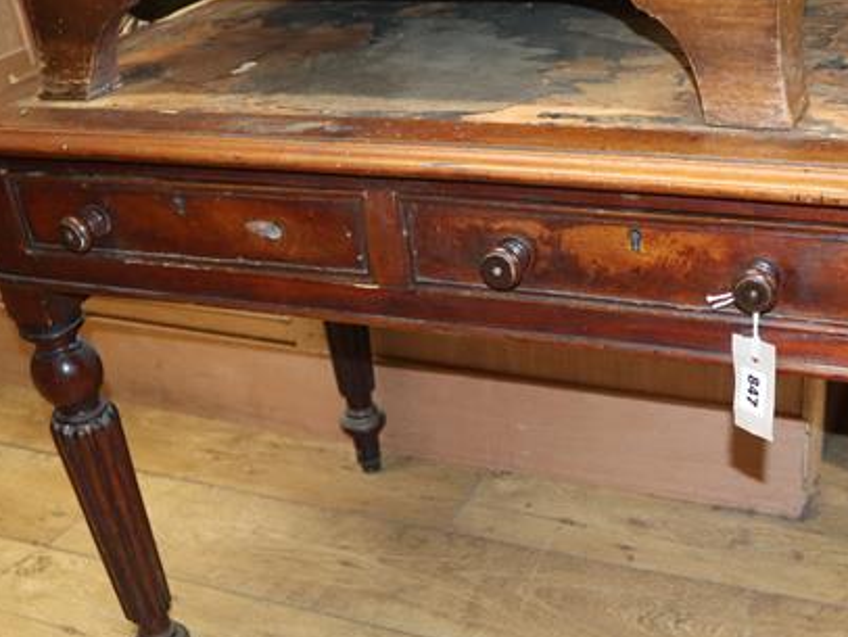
(1) Before I go further, how long is the white paper tag at (752,385)?
Solution: around 0.09 m
(2) Find the true width of the white paper tag at (752,385).
Solution: around 0.04 m
(3) Give me the range from the camera to the table drawer at (658,260).
Solution: around 1.74 m
